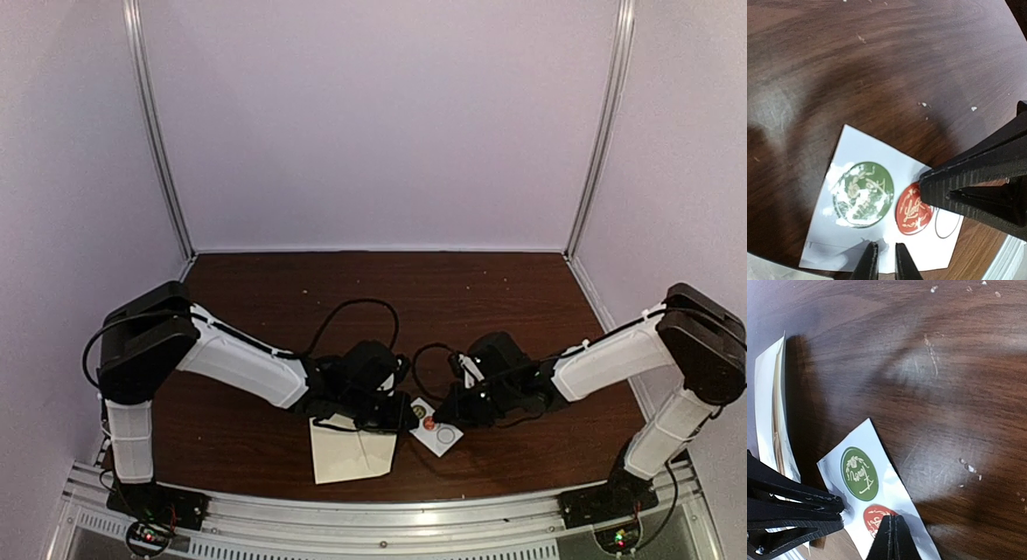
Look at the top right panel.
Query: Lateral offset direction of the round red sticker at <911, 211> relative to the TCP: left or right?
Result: right
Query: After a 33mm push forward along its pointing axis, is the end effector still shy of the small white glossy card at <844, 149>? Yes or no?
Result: No.
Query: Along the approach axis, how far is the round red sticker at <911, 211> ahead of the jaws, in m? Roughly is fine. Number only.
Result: 0.02
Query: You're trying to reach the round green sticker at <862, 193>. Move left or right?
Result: left
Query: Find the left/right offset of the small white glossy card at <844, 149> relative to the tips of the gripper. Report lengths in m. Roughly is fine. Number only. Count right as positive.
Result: -0.02
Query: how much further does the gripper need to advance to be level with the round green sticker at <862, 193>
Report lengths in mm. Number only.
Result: 12
